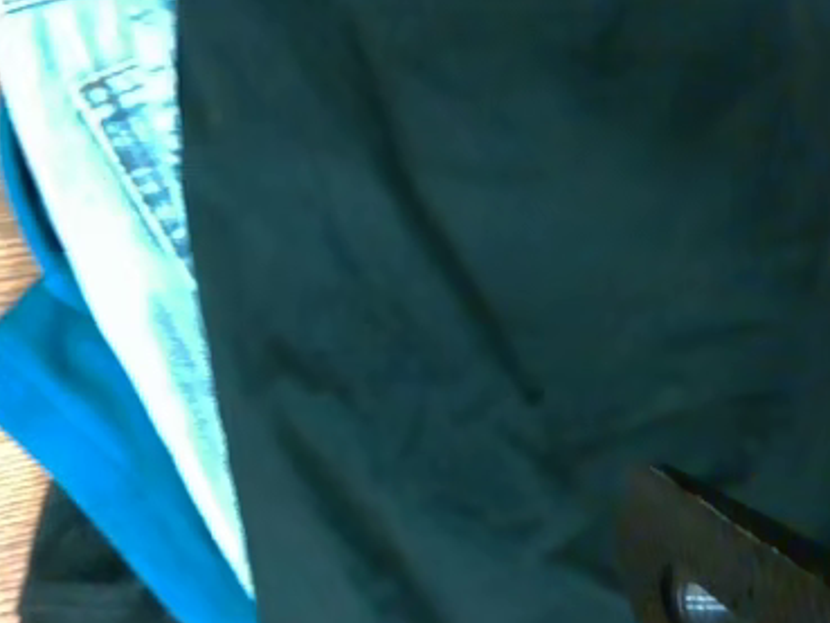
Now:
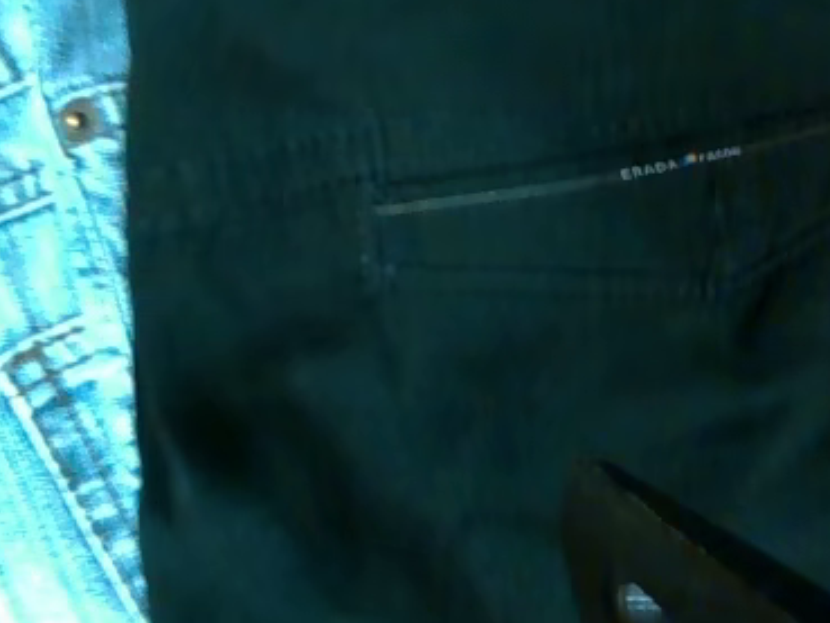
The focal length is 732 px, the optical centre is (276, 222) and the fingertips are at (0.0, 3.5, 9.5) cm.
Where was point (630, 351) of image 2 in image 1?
[518, 50]
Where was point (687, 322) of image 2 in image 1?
[558, 33]
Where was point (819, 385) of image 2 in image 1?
[657, 82]
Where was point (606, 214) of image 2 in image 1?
out of view
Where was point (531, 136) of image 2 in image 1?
out of view
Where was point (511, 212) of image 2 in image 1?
out of view
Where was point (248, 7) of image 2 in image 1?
out of view
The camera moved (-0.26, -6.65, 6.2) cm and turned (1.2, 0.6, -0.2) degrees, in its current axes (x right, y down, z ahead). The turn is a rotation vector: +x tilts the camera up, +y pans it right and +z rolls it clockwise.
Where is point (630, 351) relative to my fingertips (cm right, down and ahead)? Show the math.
In image 1: (518, 50)
Lens distortion: small
Corrected for the turn = (518, 50) rotated by (-1.2, -0.6, 0.2) degrees = (509, 67)
Parallax in y = 67 − 351 = -284 px
Pixels from centre = 67 − 222 = -155 px
Depth = (focal length × move down − pixels from centre × move ahead) / parallax = (732 × (-6.65) − (-155) × 6.2) / (-284) = (-4867.8 − (-961)) / (-284) = -3906.8 / (-284) = 13.8 cm
Right of the camera = (x − centre x) × depth / focal length = (630 − 276) × 13.8 / 732 = 6.7 cm
Down from the camera = (y − centre y) × depth / focal length = (351 − 222) × 13.8 / 732 = 2.4 cm
Offset = (right, down, depth) − fingertips = (6.7, 2.4, 13.8) − (0.0, 3.5, 9.5) = (6.7, -1.1, 4.3) cm
Would closing now pinch that exact spot? no
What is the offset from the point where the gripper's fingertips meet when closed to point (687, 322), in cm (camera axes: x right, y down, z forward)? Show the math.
In image 1: (558, 33)
Lens distortion: small
Corrected for the turn = (558, 33) rotated by (-1.2, -0.6, 0.2) degrees = (548, 51)
Parallax in y = 51 − 322 = -271 px
Pixels from centre = 51 − 222 = -171 px
Depth = (focal length × move down − pixels from centre × move ahead) / parallax = (732 × (-6.65) − (-171) × 6.2) / (-271) = (-4867.8 − (-1060.2)) / (-271) = -3807.6 / (-271) = 14.1 cm
Right of the camera = (x − centre x) × depth / focal length = (687 − 276) × 14.1 / 732 = 7.9 cm
Down from the camera = (y − centre y) × depth / focal length = (322 − 222) × 14.1 / 732 = 1.9 cm
Offset = (right, down, depth) − fingertips = (7.9, 1.9, 14.1) − (0.0, 3.5, 9.5) = (7.9, -1.6, 4.6) cm
Would closing now pinch that exact spot? no
